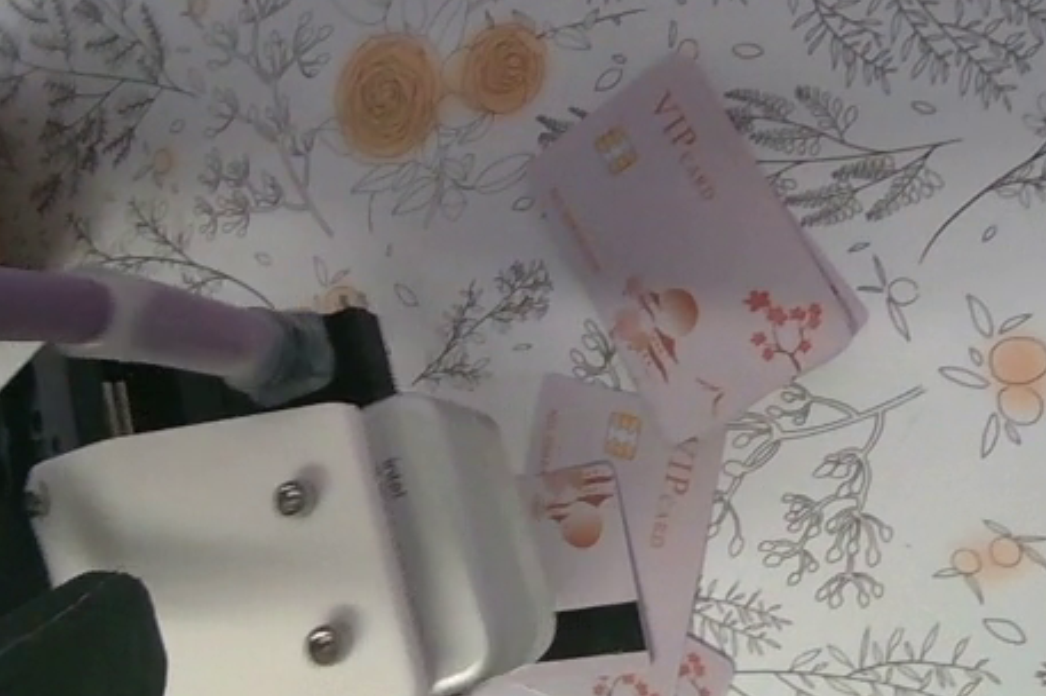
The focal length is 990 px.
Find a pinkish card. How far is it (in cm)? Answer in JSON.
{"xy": [726, 307], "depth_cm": 25.0}
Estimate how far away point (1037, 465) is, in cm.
22.1
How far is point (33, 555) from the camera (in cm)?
15.2
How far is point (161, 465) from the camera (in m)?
0.136
